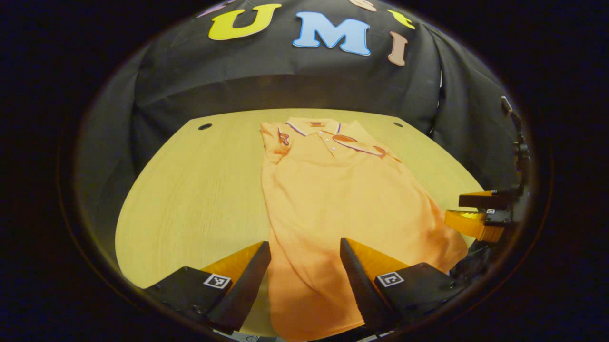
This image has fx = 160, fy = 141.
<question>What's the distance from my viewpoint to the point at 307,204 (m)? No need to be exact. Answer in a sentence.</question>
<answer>Measured from the camera, the point at 307,204 is 0.23 meters away.</answer>
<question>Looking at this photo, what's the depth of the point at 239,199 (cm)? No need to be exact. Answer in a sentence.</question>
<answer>The camera sees the point at 239,199 at a depth of 24 centimeters.</answer>
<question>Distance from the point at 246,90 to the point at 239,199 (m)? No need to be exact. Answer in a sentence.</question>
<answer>A straight line from the point at 239,199 to the point at 246,90 would be 0.58 meters long.</answer>
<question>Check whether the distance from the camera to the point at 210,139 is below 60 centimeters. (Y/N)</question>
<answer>Y</answer>
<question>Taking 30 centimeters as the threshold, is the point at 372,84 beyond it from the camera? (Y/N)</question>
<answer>Y</answer>
